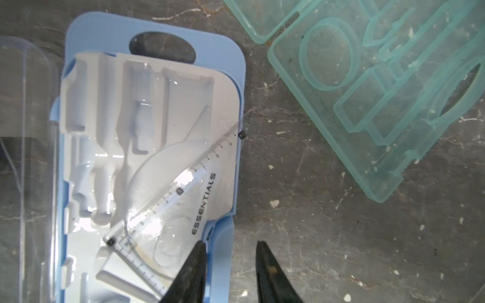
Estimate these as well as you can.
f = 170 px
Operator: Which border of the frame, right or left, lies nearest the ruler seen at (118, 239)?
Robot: Left.
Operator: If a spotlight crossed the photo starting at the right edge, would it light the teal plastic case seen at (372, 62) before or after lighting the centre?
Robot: Before.
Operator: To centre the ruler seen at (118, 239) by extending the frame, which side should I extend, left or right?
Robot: Left.
